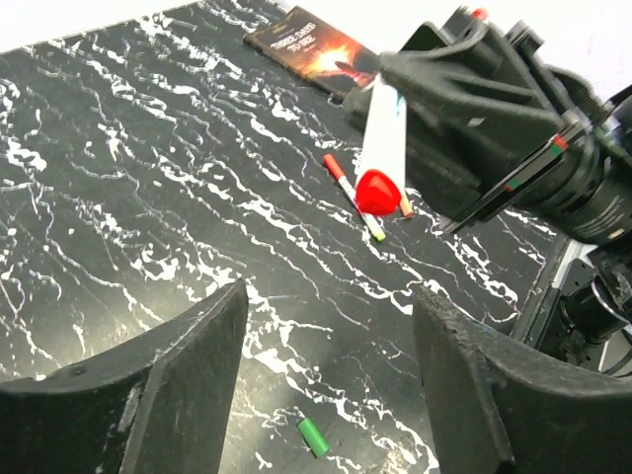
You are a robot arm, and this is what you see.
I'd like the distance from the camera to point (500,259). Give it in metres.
0.541 m

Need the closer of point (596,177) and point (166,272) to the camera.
Point (596,177)

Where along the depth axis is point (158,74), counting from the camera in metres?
0.599 m

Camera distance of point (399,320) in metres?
0.448 m

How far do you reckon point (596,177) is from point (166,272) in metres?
0.361 m

